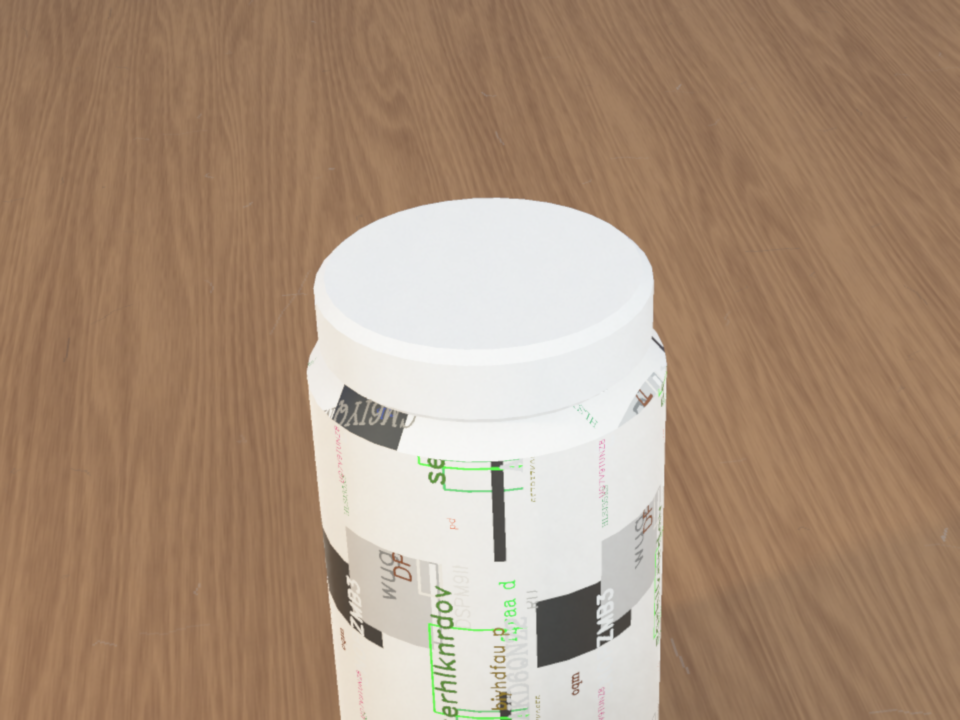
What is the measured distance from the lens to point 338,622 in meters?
0.36

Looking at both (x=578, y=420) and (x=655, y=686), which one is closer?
(x=578, y=420)

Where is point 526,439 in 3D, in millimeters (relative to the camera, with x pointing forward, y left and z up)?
(317, -8, -14)

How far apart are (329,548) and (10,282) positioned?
0.961 feet

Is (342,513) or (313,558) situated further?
(313,558)

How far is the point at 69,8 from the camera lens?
0.84m

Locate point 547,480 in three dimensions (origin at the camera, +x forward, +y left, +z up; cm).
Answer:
(32.0, -1.2, -2.1)

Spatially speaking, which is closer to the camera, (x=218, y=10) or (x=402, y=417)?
(x=402, y=417)

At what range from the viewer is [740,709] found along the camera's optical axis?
0.42m

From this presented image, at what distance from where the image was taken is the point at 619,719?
361 mm

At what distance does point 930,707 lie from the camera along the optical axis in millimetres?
415

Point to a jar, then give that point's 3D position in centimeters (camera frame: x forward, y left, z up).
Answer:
(491, 465), at (31.7, -0.2, -1.9)

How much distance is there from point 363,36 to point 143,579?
0.39 metres

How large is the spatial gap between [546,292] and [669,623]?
145 millimetres

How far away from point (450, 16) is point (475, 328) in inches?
20.42

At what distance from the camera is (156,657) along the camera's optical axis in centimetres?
43.9

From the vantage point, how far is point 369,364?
0.32 meters

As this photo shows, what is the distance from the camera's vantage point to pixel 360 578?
1.127 feet
